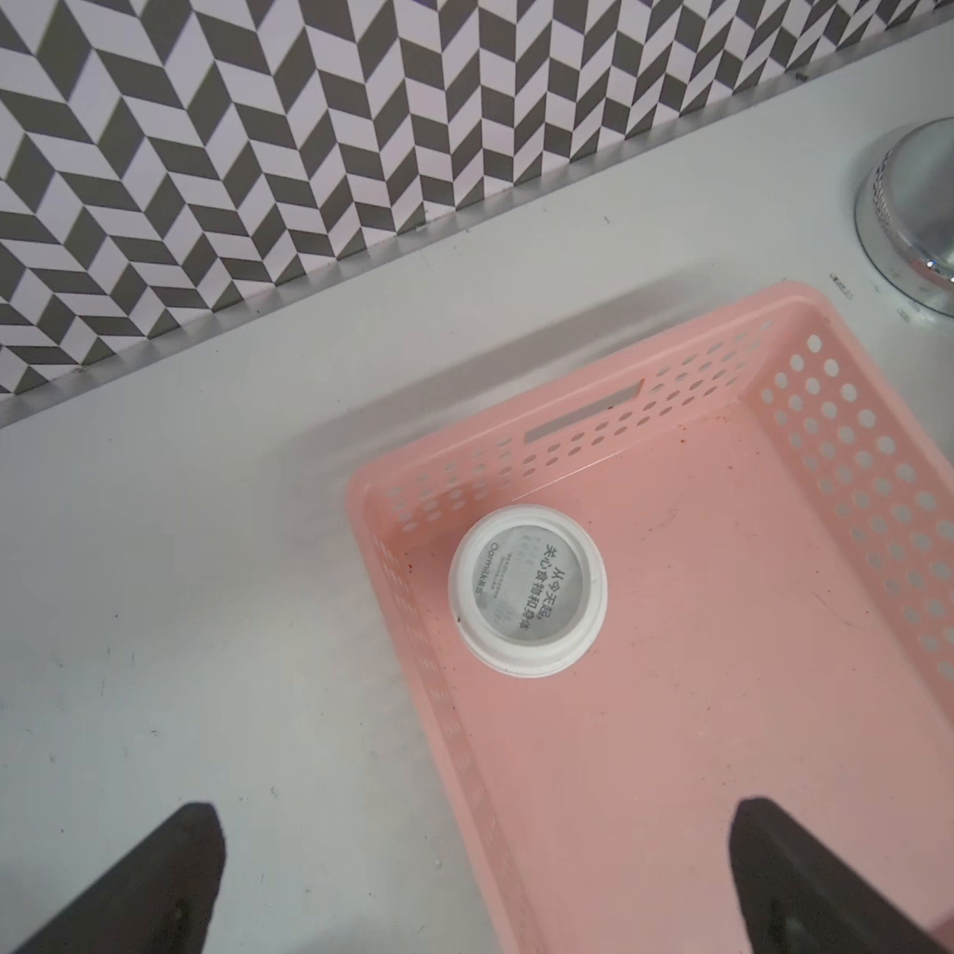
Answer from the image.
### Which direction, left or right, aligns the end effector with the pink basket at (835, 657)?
Right for the pink basket.

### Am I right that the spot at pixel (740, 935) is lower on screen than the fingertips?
Yes.

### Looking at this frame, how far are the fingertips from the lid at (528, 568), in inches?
Close to 6.1in.

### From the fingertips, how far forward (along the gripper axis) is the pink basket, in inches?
6.4in.

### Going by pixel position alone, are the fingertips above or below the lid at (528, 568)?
The fingertips appear below the lid at (528, 568) in the picture.

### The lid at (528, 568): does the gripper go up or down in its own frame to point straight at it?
Shift down.

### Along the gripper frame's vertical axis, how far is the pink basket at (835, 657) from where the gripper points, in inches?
It's 4.4in down in the gripper's frame.

